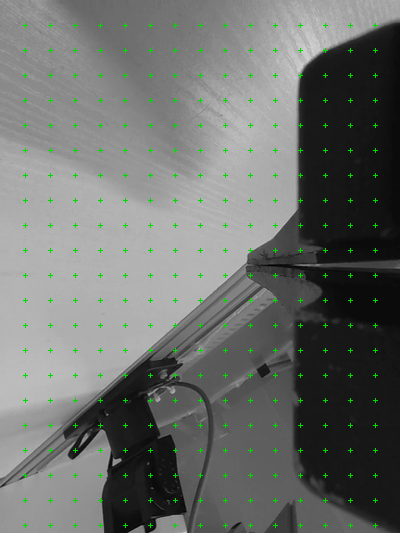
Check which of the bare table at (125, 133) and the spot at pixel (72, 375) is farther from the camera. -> The spot at pixel (72, 375).
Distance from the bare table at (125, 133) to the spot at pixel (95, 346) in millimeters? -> 196 millimetres.
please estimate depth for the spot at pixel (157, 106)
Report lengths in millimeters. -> 127 millimetres.
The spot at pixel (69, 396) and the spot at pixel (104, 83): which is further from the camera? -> The spot at pixel (69, 396).
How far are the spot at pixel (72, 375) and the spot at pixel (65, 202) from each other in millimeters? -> 211 millimetres.
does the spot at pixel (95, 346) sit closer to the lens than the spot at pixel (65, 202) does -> No.
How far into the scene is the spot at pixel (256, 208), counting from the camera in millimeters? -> 220 millimetres.
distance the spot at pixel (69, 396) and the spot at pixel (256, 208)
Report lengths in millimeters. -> 276 millimetres.
